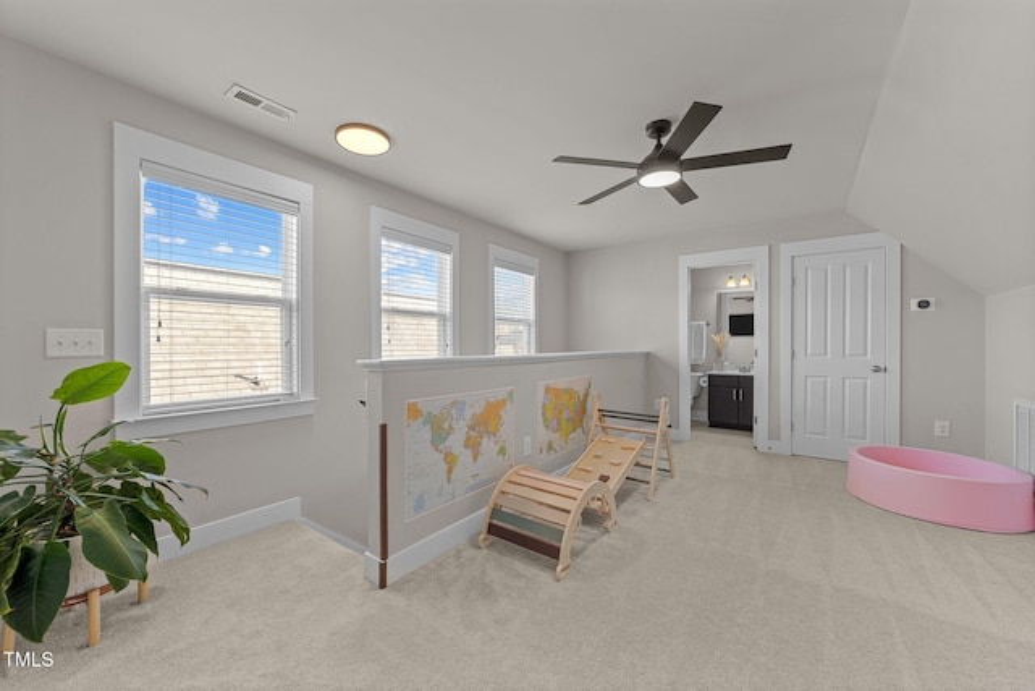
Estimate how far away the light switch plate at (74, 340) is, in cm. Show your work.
Edges: (45, 342), (104, 342)
Real span ≈ 28.3 cm
Span in the image = 104 - 45 = 59 px
Focal length ≈ 410 px
Distance = focal length * real span / span in the image = 410 * 28.3 / 59 = 196.7 cm
